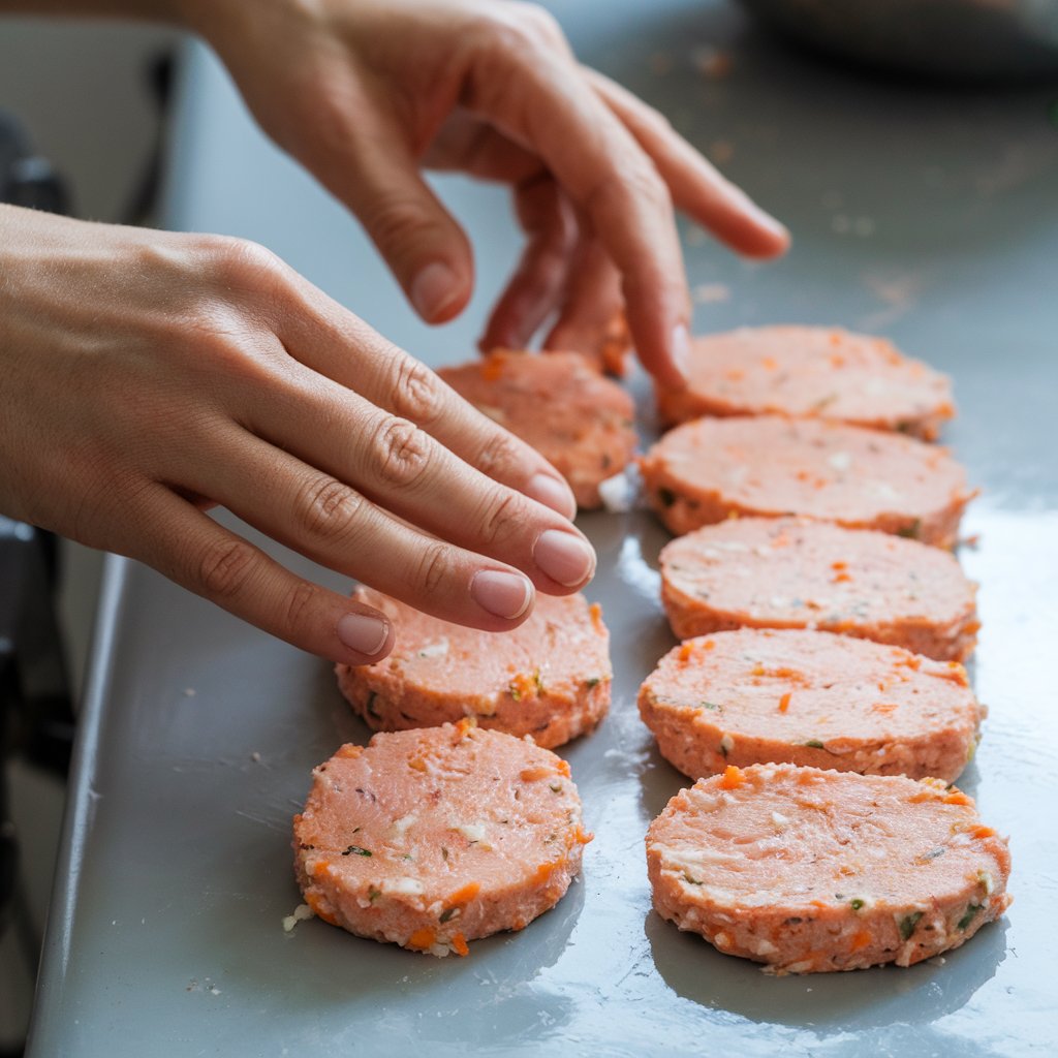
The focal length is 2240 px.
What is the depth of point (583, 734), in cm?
47.3
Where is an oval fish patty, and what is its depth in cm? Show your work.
Pixel: (825, 866)
Edges: (647, 856), (1008, 875)
Span in pixels = √((1008 - 647)² + (875 - 856)²) = 361 px
True span ≈ 6.8 cm
Distance from the camera = focal length · true span / span in pixels = 2240 · 6.8 / 361 = 42.2 cm
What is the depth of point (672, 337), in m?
0.555
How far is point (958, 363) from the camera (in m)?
0.609
